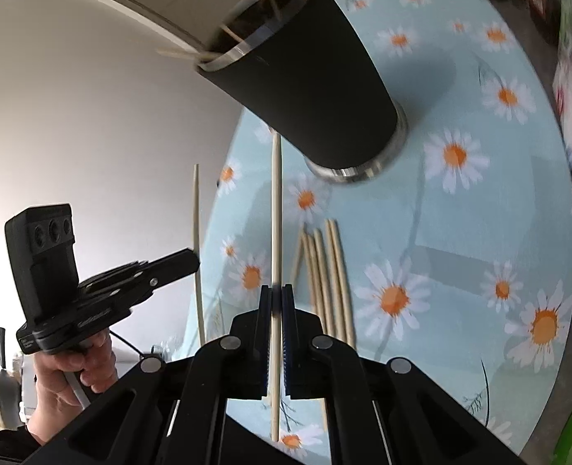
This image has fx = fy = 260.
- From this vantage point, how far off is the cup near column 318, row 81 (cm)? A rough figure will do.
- 13 centimetres
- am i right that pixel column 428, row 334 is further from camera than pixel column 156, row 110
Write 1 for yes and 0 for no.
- 0
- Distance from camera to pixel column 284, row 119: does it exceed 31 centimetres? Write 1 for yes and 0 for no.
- 0
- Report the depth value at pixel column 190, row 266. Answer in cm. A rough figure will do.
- 19 centimetres
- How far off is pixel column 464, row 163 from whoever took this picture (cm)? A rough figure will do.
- 17 centimetres
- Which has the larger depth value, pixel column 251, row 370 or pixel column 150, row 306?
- pixel column 150, row 306
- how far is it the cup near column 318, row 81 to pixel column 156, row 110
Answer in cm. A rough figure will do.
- 141 centimetres
